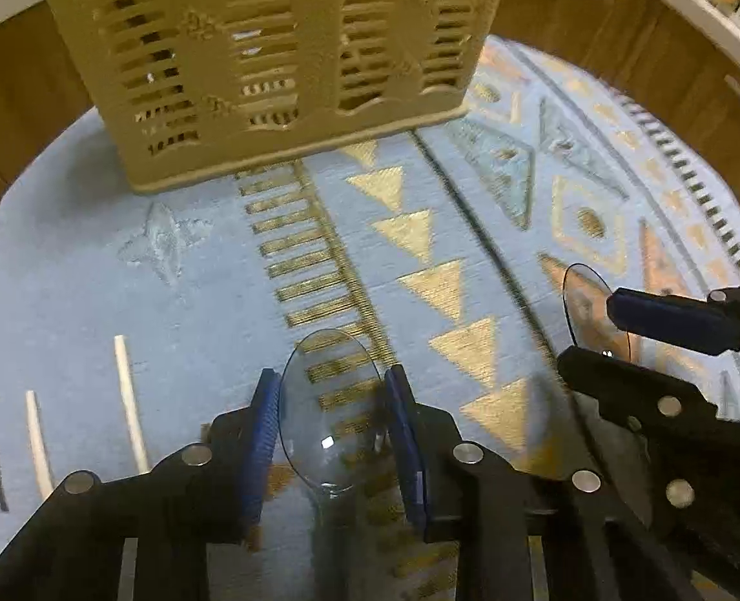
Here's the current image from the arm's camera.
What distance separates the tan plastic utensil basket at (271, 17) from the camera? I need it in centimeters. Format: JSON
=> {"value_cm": 10.8}
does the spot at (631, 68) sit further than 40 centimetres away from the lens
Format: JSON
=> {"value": true}
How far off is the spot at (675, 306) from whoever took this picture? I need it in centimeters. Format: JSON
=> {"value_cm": 11.5}
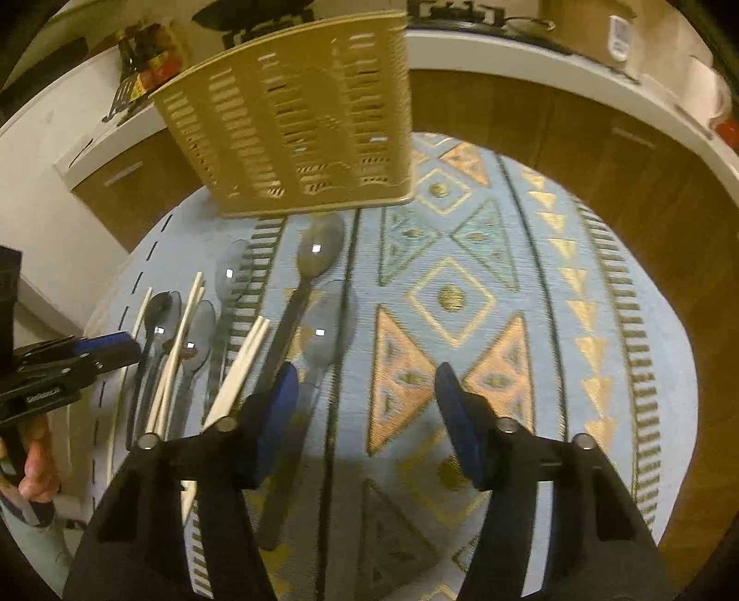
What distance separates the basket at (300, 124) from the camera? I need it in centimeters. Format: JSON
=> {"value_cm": 15.4}
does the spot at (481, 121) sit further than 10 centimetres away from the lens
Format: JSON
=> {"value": true}
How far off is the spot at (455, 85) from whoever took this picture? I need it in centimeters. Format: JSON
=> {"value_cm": 29.0}
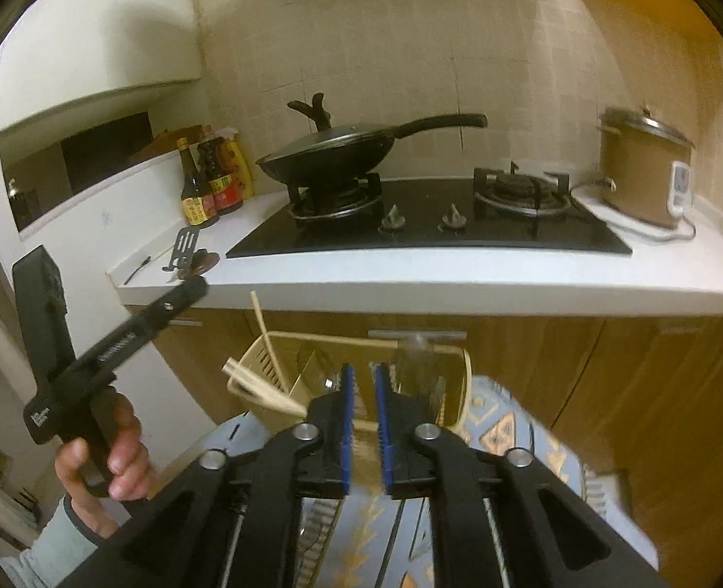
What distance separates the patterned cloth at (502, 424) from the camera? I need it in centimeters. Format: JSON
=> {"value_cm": 28.5}
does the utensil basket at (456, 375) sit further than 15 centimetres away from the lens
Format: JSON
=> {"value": true}
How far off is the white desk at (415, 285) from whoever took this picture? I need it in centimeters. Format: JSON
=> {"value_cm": 36.1}
